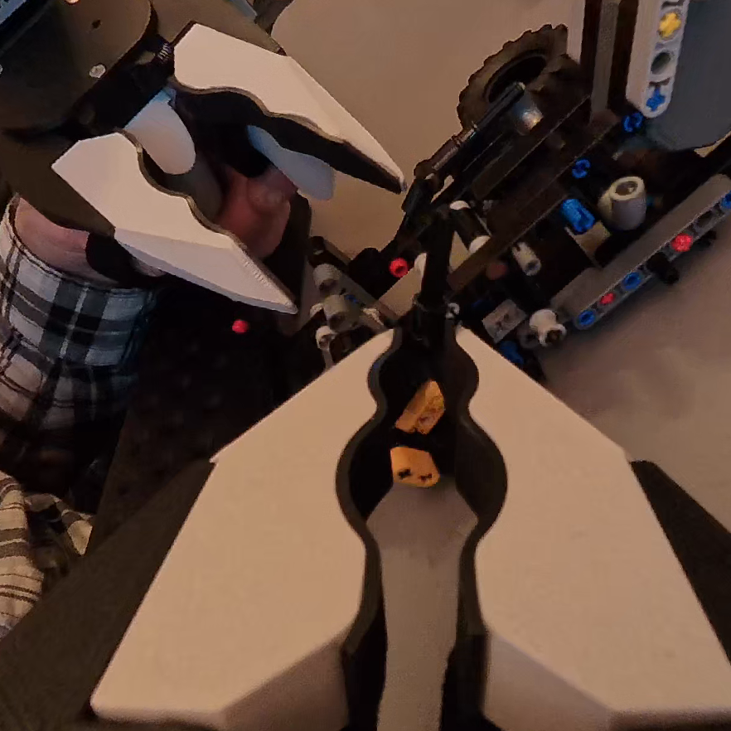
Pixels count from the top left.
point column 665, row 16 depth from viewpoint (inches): 5
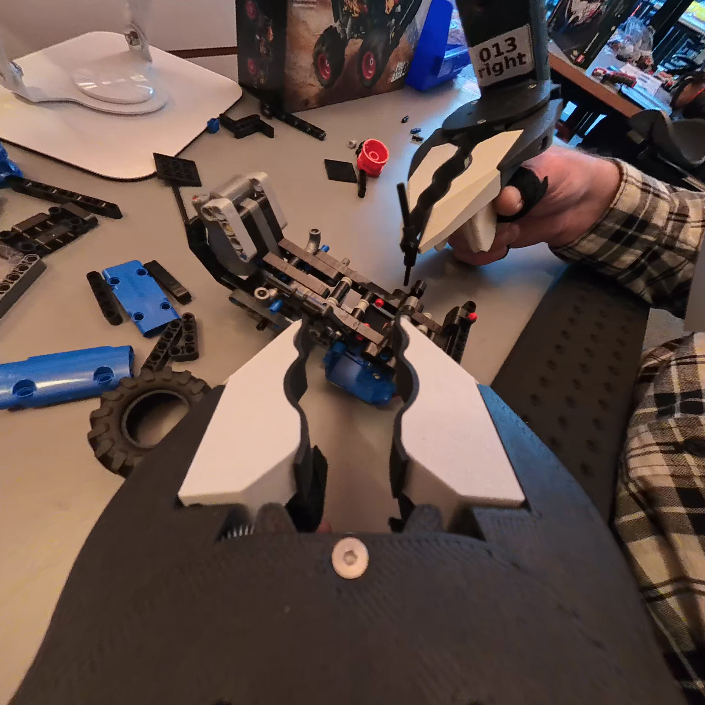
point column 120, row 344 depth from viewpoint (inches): 7
